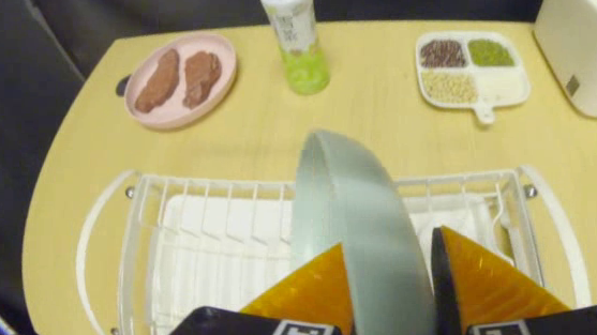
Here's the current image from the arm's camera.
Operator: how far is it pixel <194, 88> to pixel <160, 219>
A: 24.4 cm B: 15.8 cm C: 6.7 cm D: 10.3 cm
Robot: A
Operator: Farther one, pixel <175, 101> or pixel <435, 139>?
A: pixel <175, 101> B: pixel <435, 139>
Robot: A
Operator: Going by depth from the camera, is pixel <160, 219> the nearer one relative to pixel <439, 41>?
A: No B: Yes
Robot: B
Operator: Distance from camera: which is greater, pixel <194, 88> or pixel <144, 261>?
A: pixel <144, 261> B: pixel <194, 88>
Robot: B
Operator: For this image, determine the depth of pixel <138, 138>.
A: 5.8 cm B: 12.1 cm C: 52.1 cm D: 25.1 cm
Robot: C
